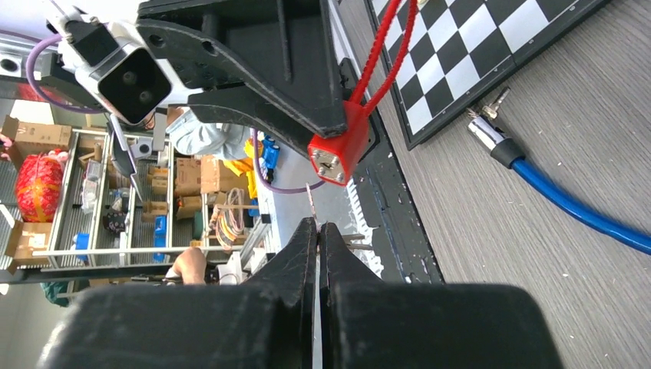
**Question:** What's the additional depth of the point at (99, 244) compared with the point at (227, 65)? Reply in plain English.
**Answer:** Around 322.0 centimetres, I think.

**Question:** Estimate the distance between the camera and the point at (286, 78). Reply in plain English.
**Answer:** I'd say 16.1 centimetres.

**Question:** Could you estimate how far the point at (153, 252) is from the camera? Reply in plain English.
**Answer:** Its depth is about 348.0 centimetres.

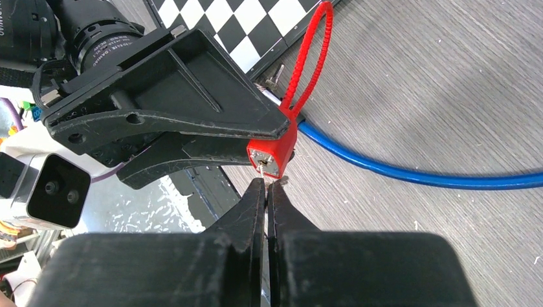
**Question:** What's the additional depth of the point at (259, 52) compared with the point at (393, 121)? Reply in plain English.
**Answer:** Around 4.9 centimetres, I think.

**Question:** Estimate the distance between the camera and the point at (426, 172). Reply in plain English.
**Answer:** I'd say 27.9 centimetres.

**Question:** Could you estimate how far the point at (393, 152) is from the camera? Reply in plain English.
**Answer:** Its depth is about 29.3 centimetres.

